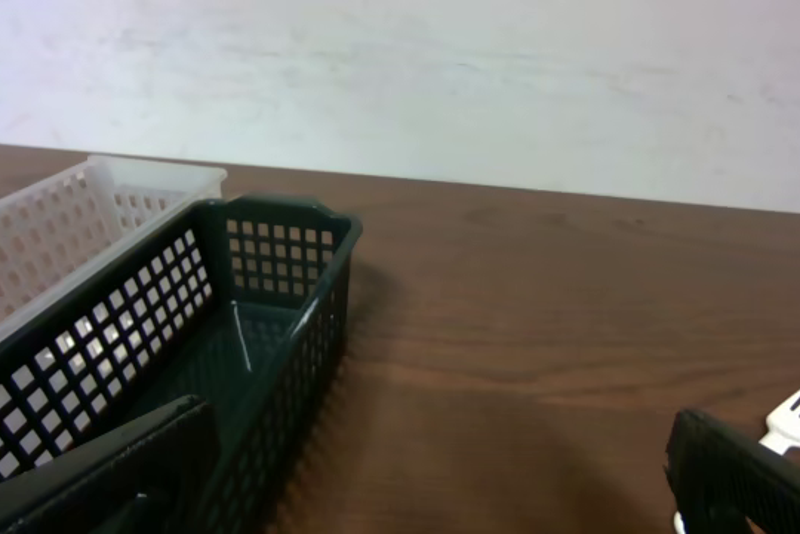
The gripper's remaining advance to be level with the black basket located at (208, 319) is 24.3 centimetres.
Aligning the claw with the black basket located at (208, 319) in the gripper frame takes 17.8 centimetres left and 11.9 centimetres down.
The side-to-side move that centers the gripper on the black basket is 17.8 centimetres left.
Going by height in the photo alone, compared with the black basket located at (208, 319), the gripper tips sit lower.
